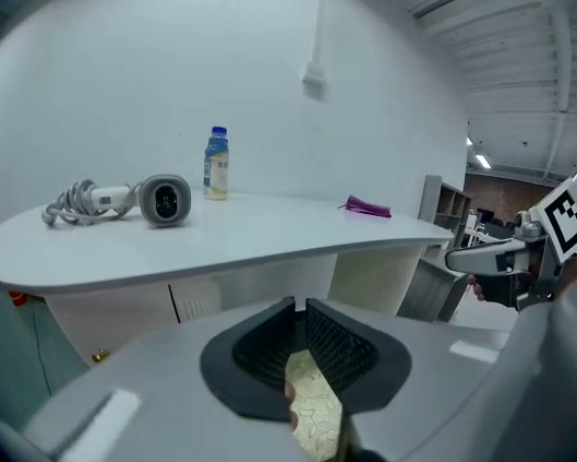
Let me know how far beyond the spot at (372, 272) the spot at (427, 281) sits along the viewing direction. 0.558 m.
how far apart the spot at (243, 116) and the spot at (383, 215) 0.662 m.
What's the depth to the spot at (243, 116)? 0.575 m.
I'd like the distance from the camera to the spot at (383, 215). 0.512 m.
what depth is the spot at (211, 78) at 0.479 m.
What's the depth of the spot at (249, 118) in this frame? 0.583 m.
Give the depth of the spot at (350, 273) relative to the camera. 0.522 m.
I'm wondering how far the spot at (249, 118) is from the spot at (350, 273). 0.710 m.
